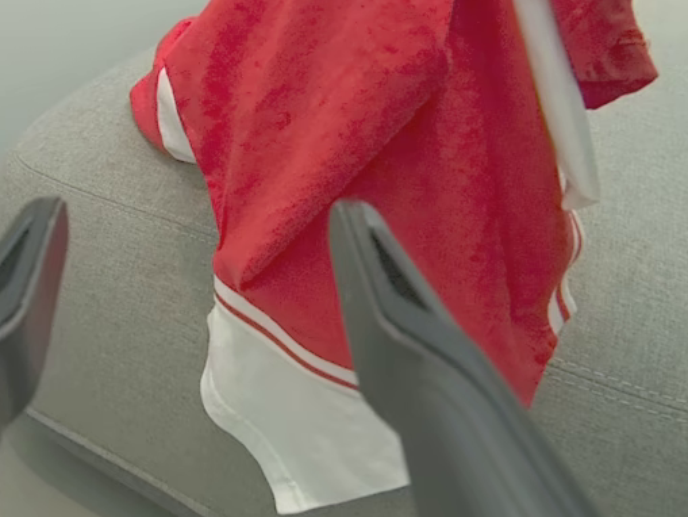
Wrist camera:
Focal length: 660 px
Find the depth of the spot at (591, 357). Answer in centimeters. Roughly is fine. Just the number.
Answer: 38
Compute the depth of the spot at (550, 393) in camera coordinates. Answer in centimeters. Roughly is fine. Just the number.
Answer: 37
Given the spot at (106, 355) and the spot at (383, 102), return the one closer to the camera.
Answer: spot at (383, 102)
Compared with the spot at (100, 66), is the spot at (604, 280) farther from the camera?
Answer: No
60 cm: is the spot at (170, 389) farther than that from the camera?
Answer: No
